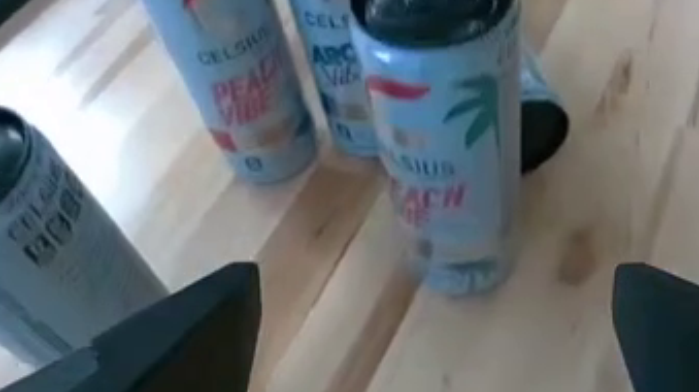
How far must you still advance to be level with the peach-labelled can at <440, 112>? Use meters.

0.117 meters

